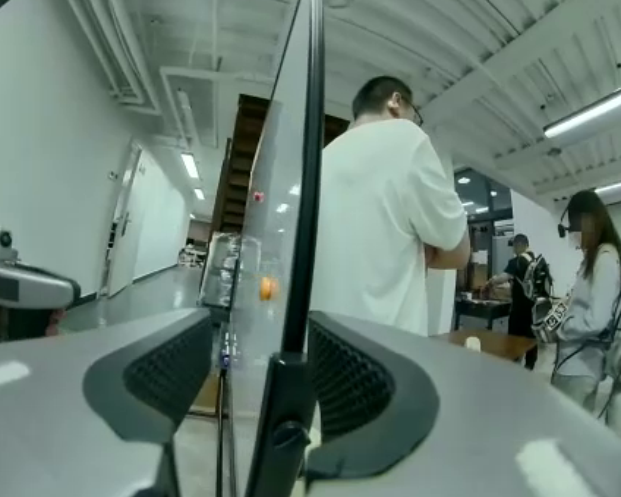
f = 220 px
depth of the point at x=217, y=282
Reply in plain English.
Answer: From the lens, the point at x=217, y=282 is about 2.57 m away.
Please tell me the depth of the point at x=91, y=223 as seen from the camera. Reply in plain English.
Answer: The camera depth at the point at x=91, y=223 is 1.71 m.
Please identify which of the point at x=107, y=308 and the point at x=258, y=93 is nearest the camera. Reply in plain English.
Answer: Comparing the point at x=107, y=308 with the point at x=258, y=93, the nearer to the camera is the point at x=258, y=93.
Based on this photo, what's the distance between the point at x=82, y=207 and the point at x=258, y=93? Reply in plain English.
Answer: The vector from the point at x=82, y=207 to the point at x=258, y=93 has a length of 2.23 m.
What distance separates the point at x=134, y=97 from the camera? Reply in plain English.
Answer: The point at x=134, y=97 is at a depth of 1.50 m.
